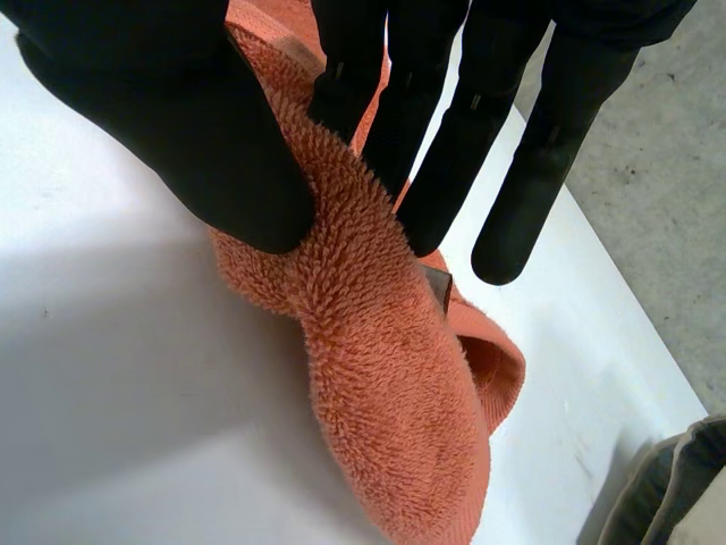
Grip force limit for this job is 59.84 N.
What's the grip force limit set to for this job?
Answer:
The grip force limit is 59.84 N.
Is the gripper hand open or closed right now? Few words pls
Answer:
Partly closed, fingers fairly straight
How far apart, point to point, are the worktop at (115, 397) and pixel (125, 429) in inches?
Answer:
Approx. 0.4 inches
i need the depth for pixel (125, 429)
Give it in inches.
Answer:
Approx. 5.2 inches
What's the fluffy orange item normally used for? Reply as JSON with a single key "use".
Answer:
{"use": "drying or wiping"}
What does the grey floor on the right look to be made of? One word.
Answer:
Concrete
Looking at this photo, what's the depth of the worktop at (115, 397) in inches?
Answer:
Approx. 5.3 inches
